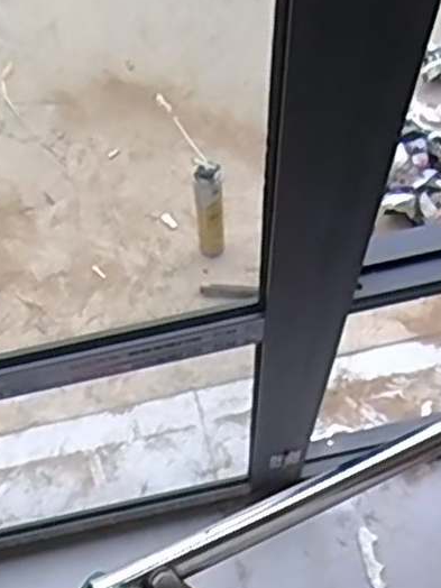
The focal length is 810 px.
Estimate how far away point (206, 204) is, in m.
1.85
